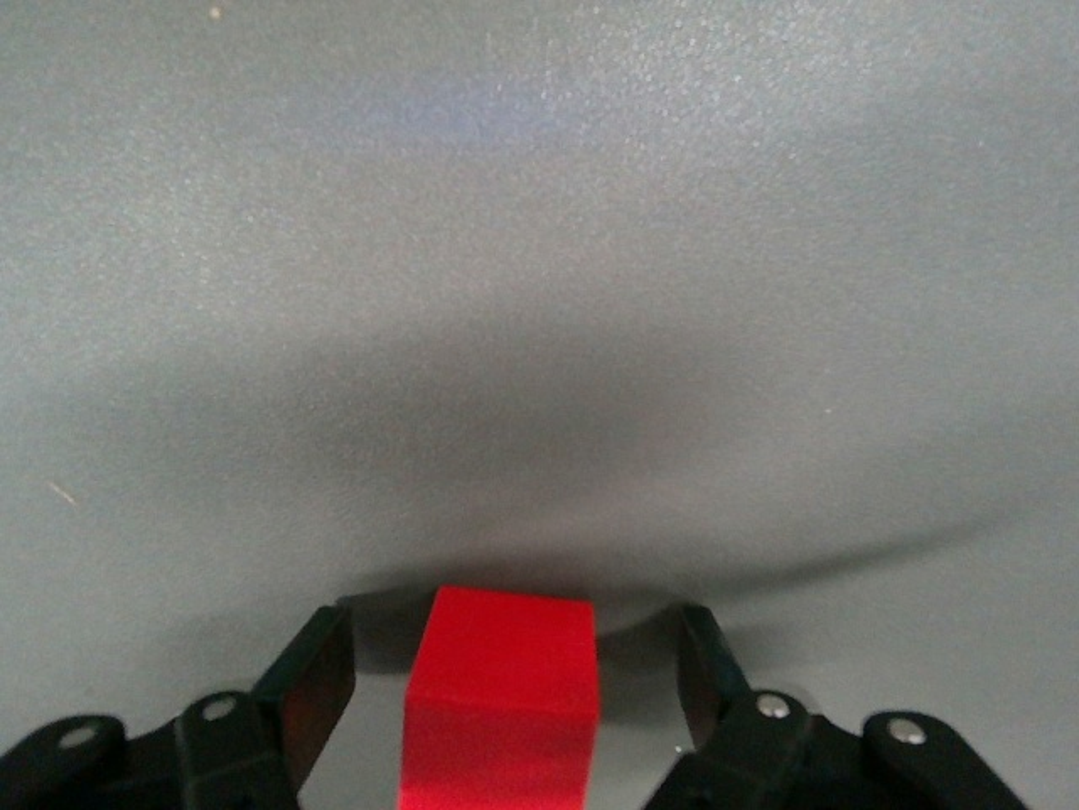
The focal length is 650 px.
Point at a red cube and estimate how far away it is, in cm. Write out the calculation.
Pixel: (503, 687)
Opposite edges: (407, 697), (599, 708)
Span in pixels = √((599 - 407)² + (708 - 697)²) = 192 px
Physical span ≈ 3.4 cm
Distance from the camera = focal length · physical span / span in pixels = 650 · 3.4 / 192 = 11.5 cm
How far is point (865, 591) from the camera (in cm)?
14.2
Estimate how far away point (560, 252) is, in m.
0.12
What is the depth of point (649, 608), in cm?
14.4
